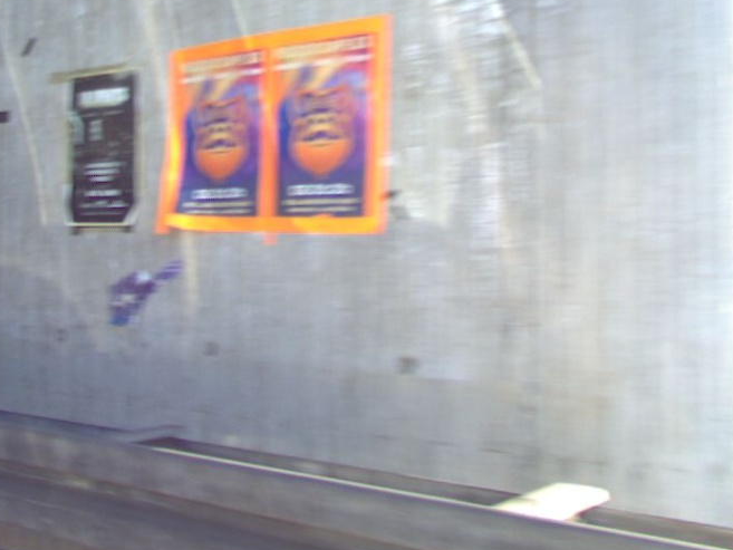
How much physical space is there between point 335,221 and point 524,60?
31.2 inches

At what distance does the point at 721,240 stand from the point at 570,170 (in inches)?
16.8

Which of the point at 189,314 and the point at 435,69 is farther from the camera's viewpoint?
the point at 189,314

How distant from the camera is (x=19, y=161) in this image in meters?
4.54

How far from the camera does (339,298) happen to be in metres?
3.60

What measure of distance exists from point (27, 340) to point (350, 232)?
171cm

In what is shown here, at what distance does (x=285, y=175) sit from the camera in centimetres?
371

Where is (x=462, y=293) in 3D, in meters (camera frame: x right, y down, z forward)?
(0.28, 0.05, 3.33)

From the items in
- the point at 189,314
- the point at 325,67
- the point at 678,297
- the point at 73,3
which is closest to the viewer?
the point at 678,297

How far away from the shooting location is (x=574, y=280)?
10.2 ft

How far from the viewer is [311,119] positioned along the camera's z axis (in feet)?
12.0

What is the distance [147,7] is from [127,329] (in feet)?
3.88

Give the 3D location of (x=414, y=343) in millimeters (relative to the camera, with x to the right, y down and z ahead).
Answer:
(143, 198, 3421)

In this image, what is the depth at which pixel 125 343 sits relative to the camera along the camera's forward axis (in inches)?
162

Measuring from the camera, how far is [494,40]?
3268 mm

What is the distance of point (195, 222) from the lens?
3.92m

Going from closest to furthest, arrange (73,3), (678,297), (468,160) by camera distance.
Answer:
(678,297)
(468,160)
(73,3)

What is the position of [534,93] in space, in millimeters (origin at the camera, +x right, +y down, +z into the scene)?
(470, -499, 3168)

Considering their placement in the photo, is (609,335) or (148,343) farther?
(148,343)

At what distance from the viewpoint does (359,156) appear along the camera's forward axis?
356cm

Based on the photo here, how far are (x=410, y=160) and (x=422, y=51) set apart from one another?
323 mm

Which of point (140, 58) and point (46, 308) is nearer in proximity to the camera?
point (140, 58)

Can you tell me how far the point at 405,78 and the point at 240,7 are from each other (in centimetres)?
74
